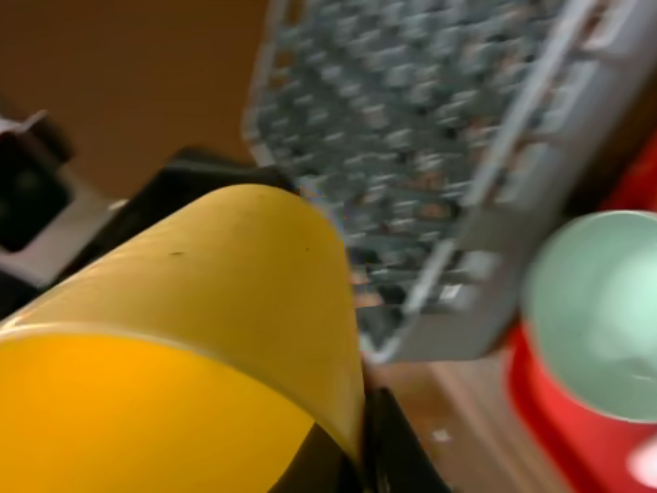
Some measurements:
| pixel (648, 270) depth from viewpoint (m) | 0.268 |
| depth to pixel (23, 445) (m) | 0.098 |
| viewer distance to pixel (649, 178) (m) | 0.267 |
